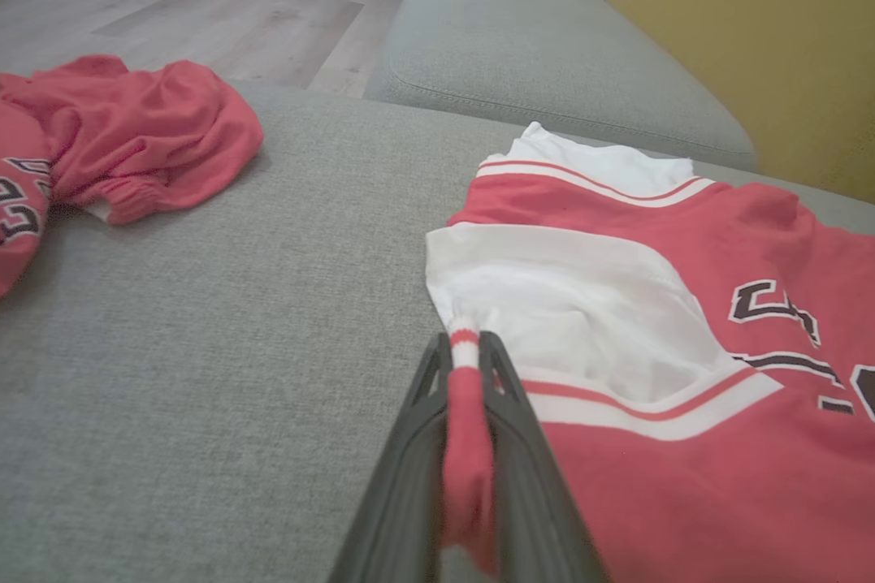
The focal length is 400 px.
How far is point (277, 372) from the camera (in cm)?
14.3
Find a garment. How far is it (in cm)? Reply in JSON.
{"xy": [743, 343], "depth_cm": 18.0}
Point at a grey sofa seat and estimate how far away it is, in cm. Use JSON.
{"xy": [516, 62], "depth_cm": 50.8}
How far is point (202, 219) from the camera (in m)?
0.19
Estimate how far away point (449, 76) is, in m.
0.47
